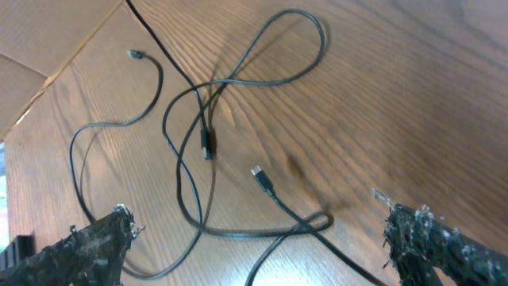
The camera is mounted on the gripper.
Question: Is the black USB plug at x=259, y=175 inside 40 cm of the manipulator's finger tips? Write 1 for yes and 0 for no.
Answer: 1

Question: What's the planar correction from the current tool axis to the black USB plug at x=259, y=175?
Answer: right 0.7 cm, then down 6.8 cm

